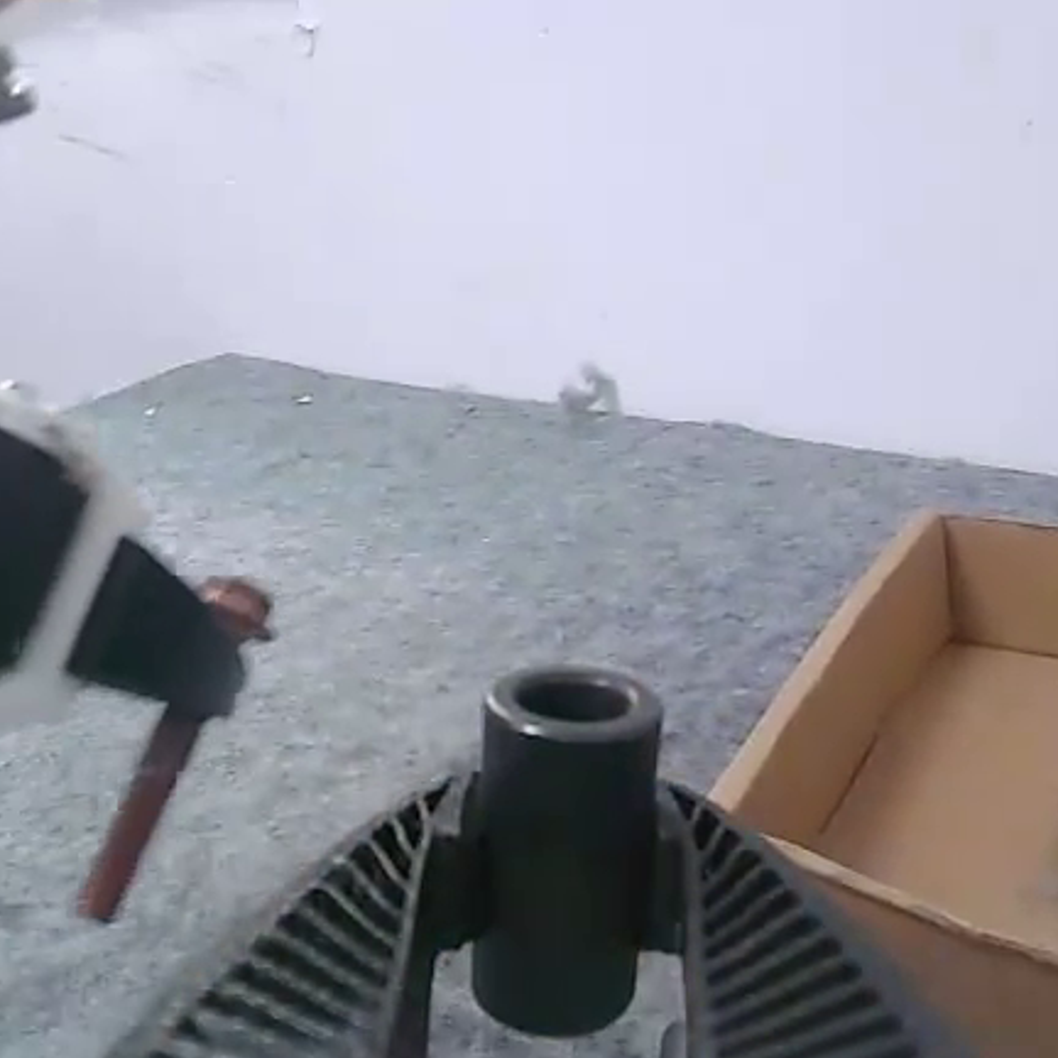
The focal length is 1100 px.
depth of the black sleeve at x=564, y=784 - 108 mm.
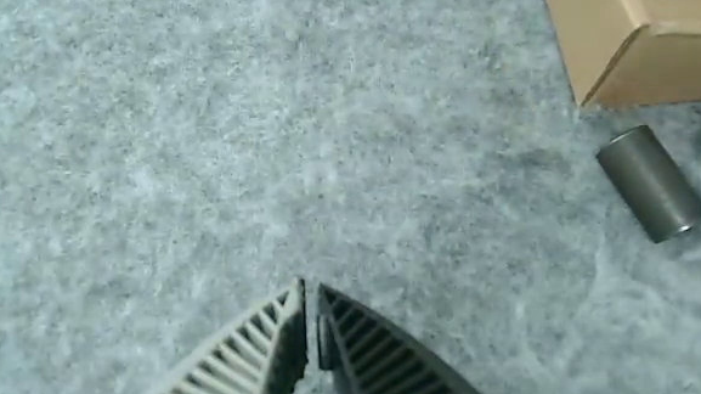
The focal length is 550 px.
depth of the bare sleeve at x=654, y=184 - 157 mm.
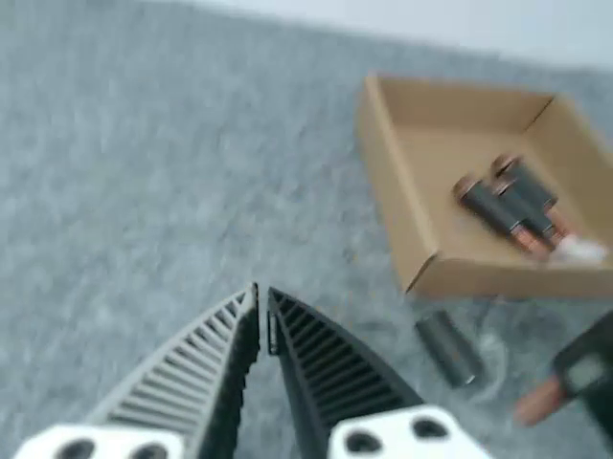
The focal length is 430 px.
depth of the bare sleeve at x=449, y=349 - 197 mm.
